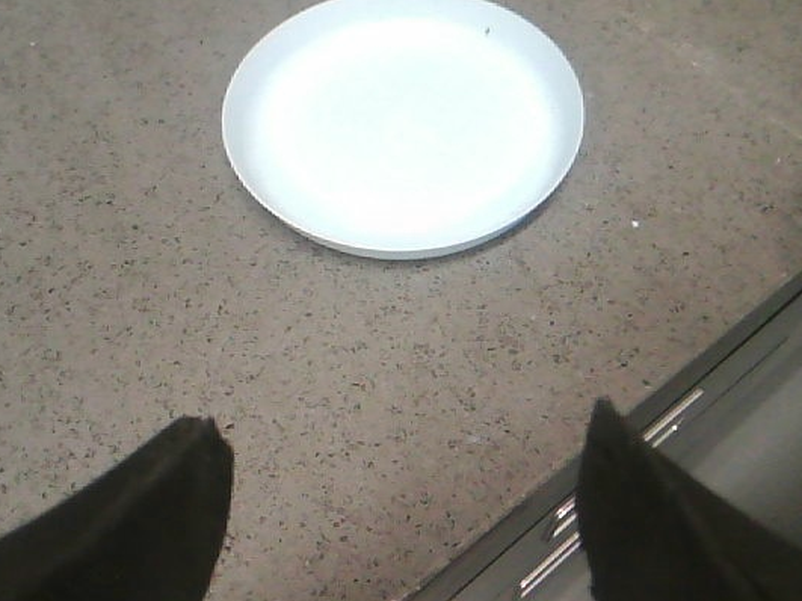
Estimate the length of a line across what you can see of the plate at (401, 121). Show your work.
Real size ≈ 18.2 cm
Edges: (222, 123), (582, 123)
Size in the image = 582 - 222 = 360 px
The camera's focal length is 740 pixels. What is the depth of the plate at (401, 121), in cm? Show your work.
Depth = focal length × real size / size in the image = 740 × 18.2 / 360 = 37.4 cm
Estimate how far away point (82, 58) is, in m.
0.43
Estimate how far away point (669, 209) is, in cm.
36.6
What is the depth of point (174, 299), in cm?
34.5
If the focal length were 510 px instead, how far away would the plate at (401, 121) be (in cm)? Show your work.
Depth = focal length × real size / size in the image = 510 × 18.2 / 360 = 25.8 cm
